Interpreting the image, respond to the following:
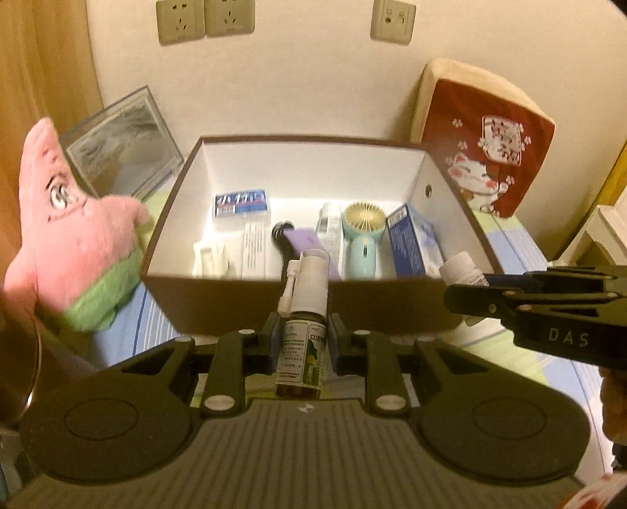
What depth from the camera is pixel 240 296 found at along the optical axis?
23.6cm

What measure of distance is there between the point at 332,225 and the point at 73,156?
0.395 metres

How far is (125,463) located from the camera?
0.035 metres

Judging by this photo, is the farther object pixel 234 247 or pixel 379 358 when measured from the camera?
pixel 234 247

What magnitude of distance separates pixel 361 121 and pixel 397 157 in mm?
202

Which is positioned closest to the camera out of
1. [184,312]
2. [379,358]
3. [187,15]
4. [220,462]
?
[220,462]

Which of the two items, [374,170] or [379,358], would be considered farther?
[374,170]

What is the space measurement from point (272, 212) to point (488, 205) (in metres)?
0.393

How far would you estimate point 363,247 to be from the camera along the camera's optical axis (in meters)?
0.365

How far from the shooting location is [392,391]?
6.4 cm

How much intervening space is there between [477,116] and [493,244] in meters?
0.216

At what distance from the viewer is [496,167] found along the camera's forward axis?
41.3 cm

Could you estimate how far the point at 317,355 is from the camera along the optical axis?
0.128 metres

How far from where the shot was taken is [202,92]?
0.460m

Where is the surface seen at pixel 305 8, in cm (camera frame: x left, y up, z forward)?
(0.1, 41.1, 37.5)

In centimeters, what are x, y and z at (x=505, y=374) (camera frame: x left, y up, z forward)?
(-5.5, -3.4, 6.0)

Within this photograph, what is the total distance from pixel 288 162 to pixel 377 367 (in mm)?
375

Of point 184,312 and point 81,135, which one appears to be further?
point 81,135

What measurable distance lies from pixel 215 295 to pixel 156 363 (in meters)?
0.160

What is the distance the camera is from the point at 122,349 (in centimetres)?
28.1

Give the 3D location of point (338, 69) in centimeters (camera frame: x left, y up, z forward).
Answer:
(-6.1, 33.6, 47.3)

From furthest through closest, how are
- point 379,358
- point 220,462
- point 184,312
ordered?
point 184,312 → point 379,358 → point 220,462

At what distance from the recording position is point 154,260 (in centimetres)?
24.5
